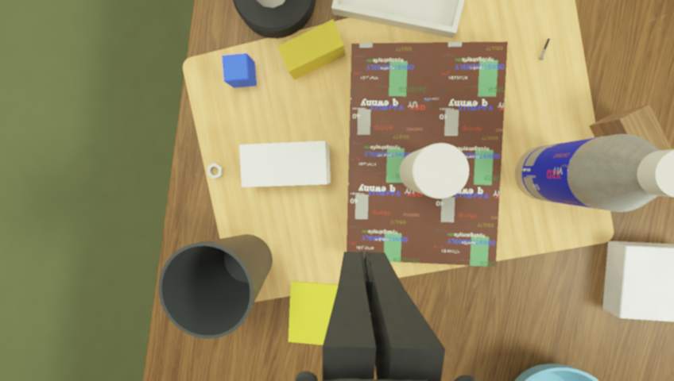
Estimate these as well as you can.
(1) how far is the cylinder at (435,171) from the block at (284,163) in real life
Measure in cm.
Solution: roughly 15.4 centimetres
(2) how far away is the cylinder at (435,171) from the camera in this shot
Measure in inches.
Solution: roughly 9.6 inches
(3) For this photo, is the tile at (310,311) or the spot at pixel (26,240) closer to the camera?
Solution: the tile at (310,311)
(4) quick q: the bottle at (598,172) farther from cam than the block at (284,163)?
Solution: no
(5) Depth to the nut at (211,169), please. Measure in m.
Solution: roughly 0.366 metres
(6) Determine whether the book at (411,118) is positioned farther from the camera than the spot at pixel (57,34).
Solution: no
